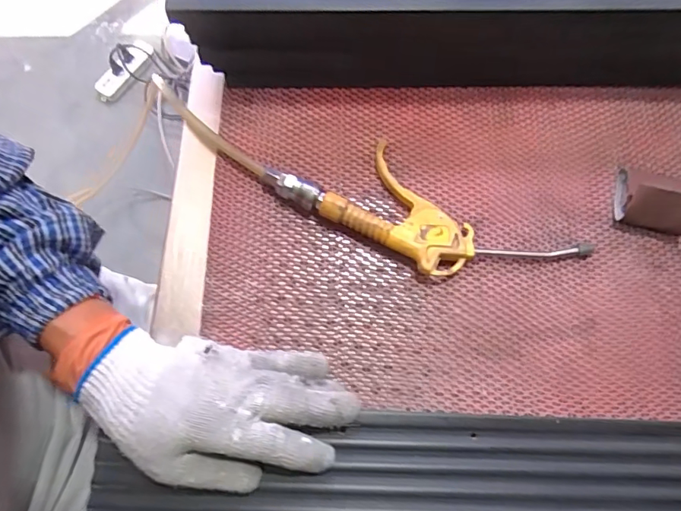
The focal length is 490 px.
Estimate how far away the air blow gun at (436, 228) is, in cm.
39.8
